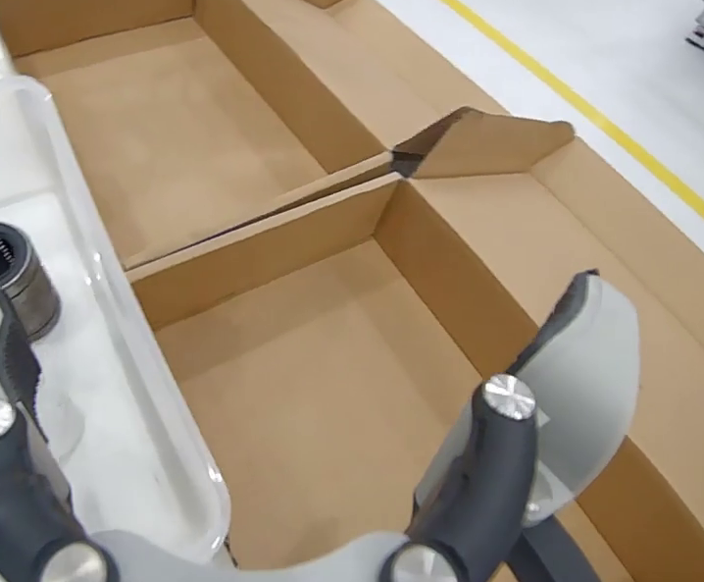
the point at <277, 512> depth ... 27.6 cm
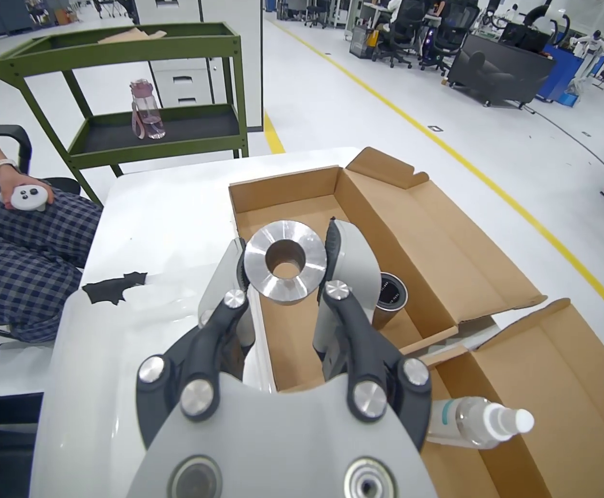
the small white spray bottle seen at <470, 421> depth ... 18.0 cm
